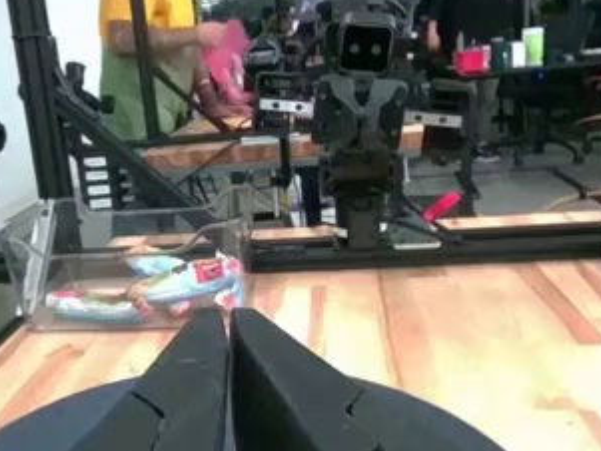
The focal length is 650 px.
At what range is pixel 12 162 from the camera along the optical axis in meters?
3.358

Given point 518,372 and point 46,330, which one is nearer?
point 518,372

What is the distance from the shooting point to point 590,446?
0.433 m

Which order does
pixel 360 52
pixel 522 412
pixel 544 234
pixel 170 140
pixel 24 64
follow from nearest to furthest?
pixel 522 412 → pixel 360 52 → pixel 24 64 → pixel 544 234 → pixel 170 140

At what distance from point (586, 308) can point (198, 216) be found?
385mm

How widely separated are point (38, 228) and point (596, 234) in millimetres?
632

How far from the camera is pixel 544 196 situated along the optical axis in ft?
13.218

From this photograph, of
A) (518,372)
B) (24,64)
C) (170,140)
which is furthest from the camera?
(170,140)

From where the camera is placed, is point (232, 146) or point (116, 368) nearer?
point (116, 368)

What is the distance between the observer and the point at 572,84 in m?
4.501

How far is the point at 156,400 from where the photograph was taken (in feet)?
0.231

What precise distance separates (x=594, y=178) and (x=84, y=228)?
13.593 ft

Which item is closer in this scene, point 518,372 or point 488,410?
point 488,410

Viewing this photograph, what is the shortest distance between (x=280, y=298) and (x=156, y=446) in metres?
0.636

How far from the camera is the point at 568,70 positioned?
166.15 inches

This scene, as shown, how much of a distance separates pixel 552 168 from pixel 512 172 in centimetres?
26.0

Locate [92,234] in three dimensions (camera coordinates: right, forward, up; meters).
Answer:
(-0.247, 0.745, -0.011)

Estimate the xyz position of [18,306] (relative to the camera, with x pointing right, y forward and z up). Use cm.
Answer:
(-30.4, 66.3, -8.8)

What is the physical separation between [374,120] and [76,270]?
33.9 cm

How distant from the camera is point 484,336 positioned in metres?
0.585

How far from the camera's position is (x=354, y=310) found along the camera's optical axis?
2.148ft

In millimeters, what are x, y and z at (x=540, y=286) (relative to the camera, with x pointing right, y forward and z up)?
(228, 688, -60)

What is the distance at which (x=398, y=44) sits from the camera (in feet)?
1.974
